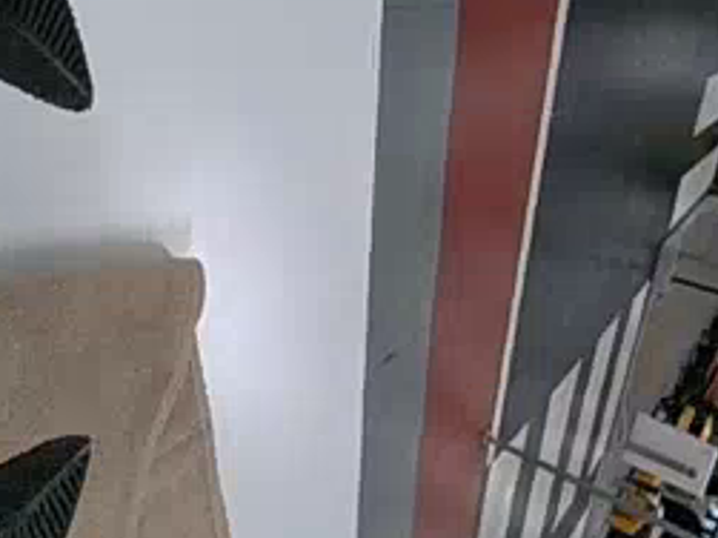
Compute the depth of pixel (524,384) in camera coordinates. Roughly 3931 millimetres
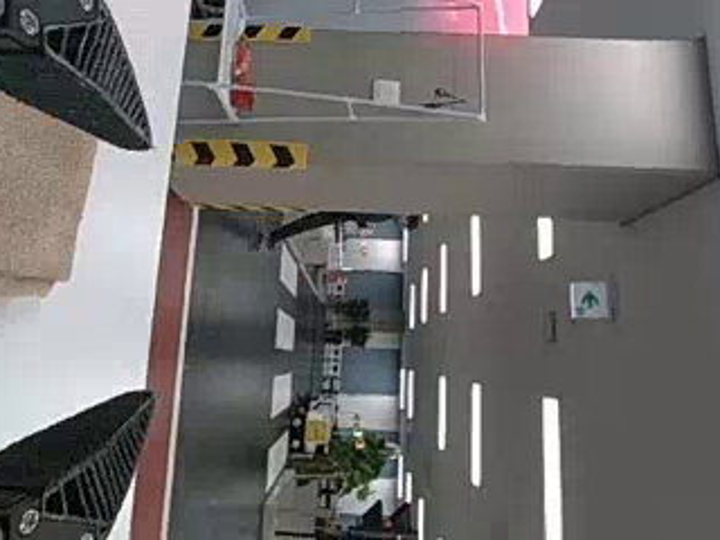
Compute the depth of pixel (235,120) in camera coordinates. Roughly 2190 millimetres
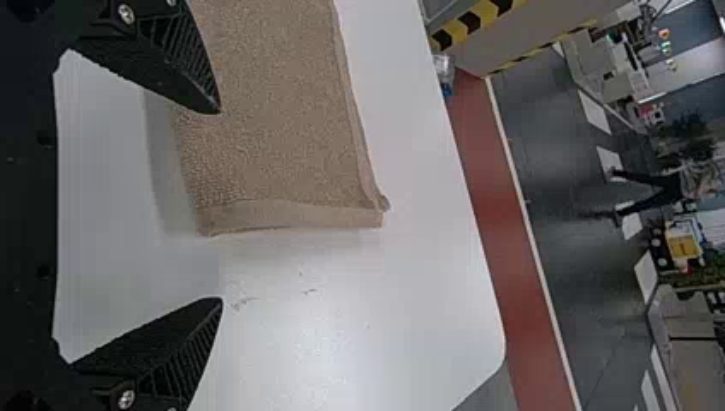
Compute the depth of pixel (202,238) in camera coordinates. Roughly 225 millimetres
